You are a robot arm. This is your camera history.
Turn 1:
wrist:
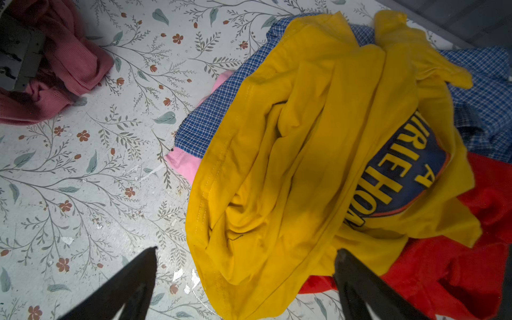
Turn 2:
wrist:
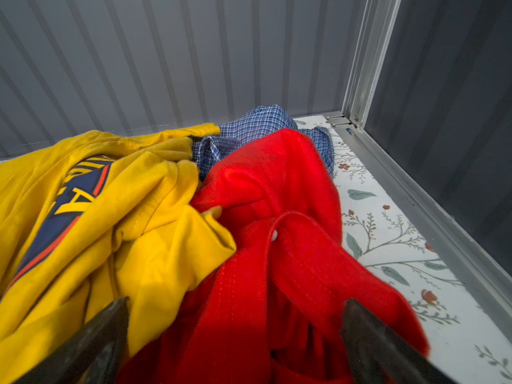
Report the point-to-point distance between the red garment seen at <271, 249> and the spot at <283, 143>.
The distance is about 76 mm.

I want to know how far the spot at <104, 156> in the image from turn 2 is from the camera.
Looks like 163 mm.

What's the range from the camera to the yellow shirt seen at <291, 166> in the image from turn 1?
About 182 mm.

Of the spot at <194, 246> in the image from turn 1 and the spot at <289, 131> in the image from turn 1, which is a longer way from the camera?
The spot at <194, 246> in the image from turn 1 sits farther back.

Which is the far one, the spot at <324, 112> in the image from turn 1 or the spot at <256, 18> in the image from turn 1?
The spot at <256, 18> in the image from turn 1 lies farther out.

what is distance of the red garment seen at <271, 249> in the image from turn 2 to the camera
About 123 mm from the camera.

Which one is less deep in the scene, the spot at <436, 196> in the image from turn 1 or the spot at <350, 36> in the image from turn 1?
The spot at <436, 196> in the image from turn 1 is closest.

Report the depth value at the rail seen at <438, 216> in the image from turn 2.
It's 285 mm away.

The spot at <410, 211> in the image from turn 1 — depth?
Roughly 156 mm from the viewpoint.

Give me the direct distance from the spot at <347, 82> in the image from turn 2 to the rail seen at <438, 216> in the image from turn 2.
My estimate is 291 mm.

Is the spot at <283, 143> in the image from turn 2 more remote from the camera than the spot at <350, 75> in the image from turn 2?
no

